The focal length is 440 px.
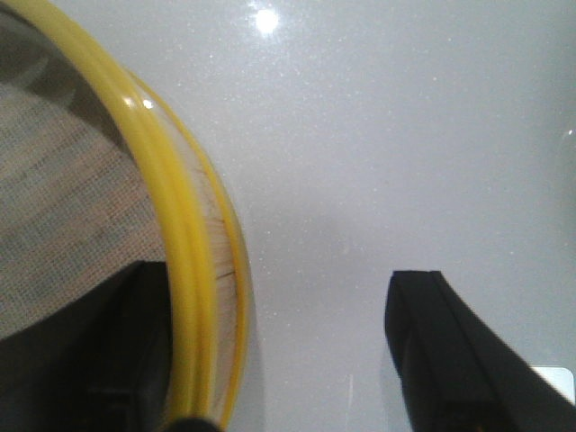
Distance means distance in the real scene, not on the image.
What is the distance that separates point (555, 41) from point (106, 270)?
0.183m

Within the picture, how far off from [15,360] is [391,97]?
5.76 inches

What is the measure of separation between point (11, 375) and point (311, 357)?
0.371 feet

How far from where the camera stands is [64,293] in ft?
0.461

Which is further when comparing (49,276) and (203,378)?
(49,276)

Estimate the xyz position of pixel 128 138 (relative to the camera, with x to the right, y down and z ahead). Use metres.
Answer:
(-0.038, -0.014, 0.106)

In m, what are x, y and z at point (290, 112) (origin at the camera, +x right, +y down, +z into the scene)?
(0.001, -0.033, 0.174)

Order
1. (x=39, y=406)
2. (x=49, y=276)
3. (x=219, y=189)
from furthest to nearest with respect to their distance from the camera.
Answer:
(x=219, y=189)
(x=49, y=276)
(x=39, y=406)

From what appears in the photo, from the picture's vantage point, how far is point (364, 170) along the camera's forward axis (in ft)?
0.556

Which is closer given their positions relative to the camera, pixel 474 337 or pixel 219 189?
pixel 474 337

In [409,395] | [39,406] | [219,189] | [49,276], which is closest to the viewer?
[39,406]

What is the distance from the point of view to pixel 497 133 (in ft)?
0.552

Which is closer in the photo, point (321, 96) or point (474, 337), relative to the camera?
point (474, 337)

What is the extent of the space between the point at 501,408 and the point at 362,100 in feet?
0.414

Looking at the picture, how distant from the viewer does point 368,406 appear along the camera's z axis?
6.27 inches

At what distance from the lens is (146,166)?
0.104 metres

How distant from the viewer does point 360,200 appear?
16.8 cm

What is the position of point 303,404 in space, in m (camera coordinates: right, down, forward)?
(0.005, 0.075, 0.160)

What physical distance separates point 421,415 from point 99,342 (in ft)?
0.199

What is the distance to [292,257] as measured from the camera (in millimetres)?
167

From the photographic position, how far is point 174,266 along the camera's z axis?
3.96 inches

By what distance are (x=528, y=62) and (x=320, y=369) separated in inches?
5.52

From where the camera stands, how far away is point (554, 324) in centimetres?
15.9
